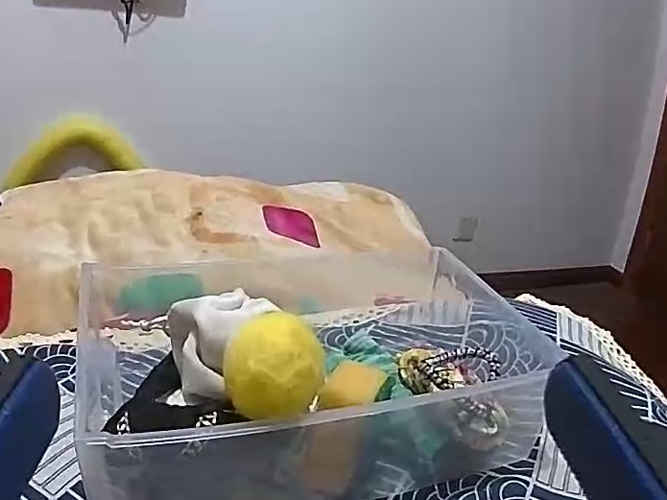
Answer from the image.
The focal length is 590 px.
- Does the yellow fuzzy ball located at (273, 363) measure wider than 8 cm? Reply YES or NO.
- NO
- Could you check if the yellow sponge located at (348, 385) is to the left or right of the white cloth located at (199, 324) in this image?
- right
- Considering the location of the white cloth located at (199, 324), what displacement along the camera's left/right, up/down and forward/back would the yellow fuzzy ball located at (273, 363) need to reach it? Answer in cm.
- left 3.6 cm; up 0.9 cm; forward 3.0 cm
